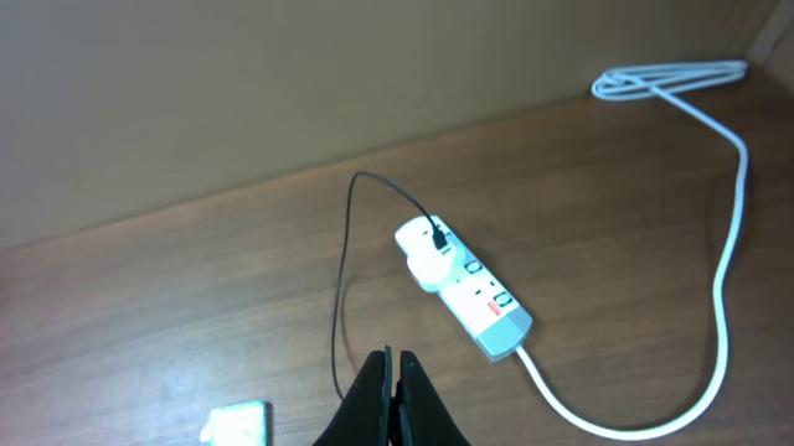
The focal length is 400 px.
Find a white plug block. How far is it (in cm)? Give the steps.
Position in the image: (450, 273)
Opposite edges: (404, 224), (518, 346)
Apparent span = √((518 - 404)² + (346 - 224)²) = 167 px
Real span ≈ 20.8 cm
Distance = focal length × real span / apparent span = 400 × 20.8 / 167 = 49.8 cm
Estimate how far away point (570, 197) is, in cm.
55.0
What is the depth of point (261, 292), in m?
0.565
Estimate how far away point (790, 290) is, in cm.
43.0
